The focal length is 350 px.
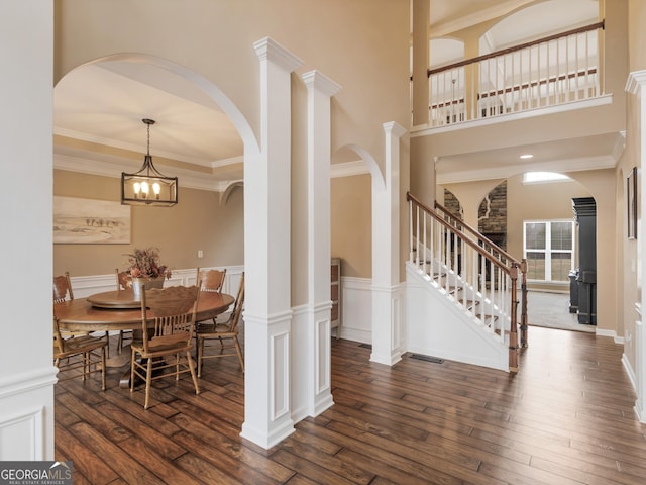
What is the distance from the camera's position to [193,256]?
667 centimetres

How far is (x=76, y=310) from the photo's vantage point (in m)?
3.42

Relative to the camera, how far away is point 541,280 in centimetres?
1024

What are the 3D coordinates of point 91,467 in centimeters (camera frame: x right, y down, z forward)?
(-145, 140, 220)

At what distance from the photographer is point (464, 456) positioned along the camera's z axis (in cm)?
232

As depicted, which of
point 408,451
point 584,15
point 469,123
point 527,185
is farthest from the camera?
point 527,185

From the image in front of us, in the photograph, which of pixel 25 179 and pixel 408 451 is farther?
pixel 408 451

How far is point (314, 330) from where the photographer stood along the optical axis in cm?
286

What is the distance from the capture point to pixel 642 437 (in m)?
2.57

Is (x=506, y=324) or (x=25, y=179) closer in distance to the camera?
(x=25, y=179)

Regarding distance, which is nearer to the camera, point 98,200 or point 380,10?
point 380,10

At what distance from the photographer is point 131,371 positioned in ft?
11.0

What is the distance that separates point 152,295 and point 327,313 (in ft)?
4.98

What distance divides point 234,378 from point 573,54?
7770mm

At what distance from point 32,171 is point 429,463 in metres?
2.63

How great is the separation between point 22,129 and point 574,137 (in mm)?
4923

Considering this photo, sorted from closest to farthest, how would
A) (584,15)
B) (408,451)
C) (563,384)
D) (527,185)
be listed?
(408,451) → (563,384) → (584,15) → (527,185)

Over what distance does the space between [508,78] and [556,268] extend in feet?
18.3

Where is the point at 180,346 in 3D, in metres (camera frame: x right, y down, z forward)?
(-1.35, 0.98, 3.33)

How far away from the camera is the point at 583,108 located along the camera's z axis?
3994mm

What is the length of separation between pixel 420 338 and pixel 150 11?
162 inches

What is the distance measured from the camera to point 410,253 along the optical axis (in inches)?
179

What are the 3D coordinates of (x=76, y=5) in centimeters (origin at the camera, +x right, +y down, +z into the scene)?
(-110, -105, 157)
